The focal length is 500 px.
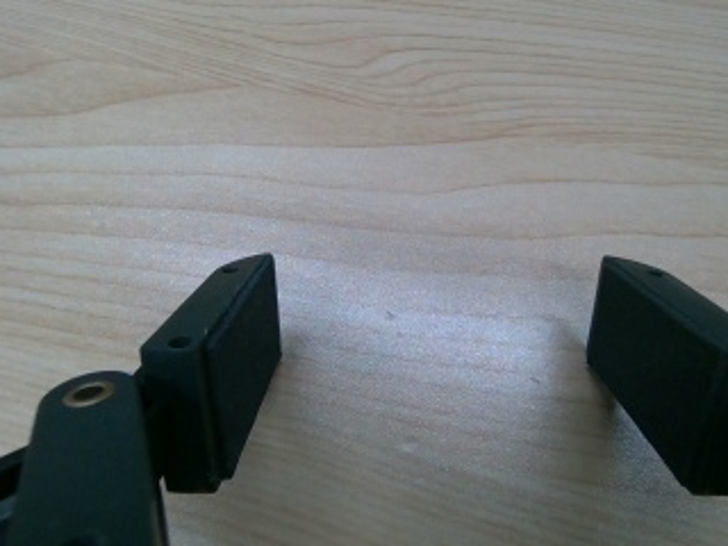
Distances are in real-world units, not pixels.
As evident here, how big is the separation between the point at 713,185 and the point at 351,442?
11.1 centimetres

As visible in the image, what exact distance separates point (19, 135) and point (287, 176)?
7.6 centimetres

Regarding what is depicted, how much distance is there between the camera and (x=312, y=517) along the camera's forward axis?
91 mm

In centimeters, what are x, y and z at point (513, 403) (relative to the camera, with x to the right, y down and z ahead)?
(3.0, 2.6, 9.8)

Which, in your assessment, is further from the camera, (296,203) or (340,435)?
(296,203)

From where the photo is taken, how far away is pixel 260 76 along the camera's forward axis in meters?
0.147

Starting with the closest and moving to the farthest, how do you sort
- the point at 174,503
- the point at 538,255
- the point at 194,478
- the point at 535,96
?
the point at 194,478 < the point at 174,503 < the point at 538,255 < the point at 535,96

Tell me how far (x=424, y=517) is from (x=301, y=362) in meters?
0.038

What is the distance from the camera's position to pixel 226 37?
0.157 m

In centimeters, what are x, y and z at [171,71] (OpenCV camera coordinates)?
(-5.7, -6.0, 15.0)

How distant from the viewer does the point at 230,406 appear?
74 millimetres

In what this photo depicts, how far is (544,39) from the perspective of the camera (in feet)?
0.495

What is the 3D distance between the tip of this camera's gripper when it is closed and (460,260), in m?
0.012

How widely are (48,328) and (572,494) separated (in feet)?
0.372

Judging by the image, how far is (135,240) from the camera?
0.399ft

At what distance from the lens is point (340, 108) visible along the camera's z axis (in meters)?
0.140

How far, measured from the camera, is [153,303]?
113 mm

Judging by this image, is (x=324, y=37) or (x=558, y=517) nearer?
(x=558, y=517)

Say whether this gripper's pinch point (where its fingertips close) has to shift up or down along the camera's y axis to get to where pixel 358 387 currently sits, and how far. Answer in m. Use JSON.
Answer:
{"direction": "down", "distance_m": 0.017}

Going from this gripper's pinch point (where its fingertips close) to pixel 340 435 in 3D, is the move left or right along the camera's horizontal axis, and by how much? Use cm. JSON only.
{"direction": "left", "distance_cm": 2.1}

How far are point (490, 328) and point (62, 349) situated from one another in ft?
0.301

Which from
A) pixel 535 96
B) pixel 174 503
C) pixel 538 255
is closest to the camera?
pixel 174 503

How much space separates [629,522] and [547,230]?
0.209 feet

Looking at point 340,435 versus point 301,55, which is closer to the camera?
point 340,435

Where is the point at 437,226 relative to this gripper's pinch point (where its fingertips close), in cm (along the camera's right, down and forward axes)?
(0.2, -1.8, 0.8)

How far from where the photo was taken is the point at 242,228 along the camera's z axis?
0.400ft

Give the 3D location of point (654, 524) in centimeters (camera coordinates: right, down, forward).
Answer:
(5.3, 4.6, 8.6)
